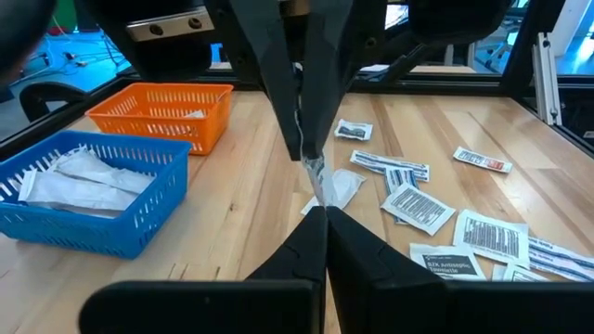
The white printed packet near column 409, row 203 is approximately 56mm in width.
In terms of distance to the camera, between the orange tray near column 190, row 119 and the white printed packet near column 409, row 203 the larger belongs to the orange tray.
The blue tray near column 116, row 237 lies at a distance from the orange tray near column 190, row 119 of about 166mm.
